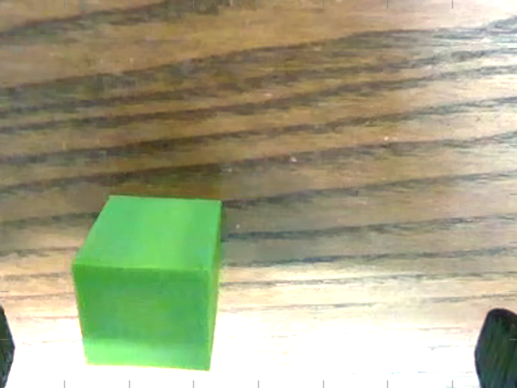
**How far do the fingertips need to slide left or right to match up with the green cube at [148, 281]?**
left: 17 millimeters

